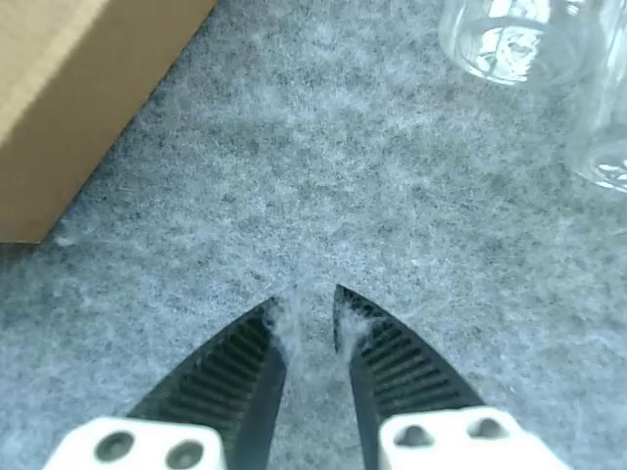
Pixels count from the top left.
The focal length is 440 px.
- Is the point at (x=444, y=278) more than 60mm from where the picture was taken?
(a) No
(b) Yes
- b
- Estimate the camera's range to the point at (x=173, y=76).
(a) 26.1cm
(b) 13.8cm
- b
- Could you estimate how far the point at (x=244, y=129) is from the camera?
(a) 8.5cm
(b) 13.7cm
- b
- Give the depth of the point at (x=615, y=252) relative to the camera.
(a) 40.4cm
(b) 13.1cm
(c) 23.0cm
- b
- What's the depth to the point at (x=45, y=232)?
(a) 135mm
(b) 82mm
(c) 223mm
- a
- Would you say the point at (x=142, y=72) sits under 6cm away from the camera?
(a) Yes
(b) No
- b
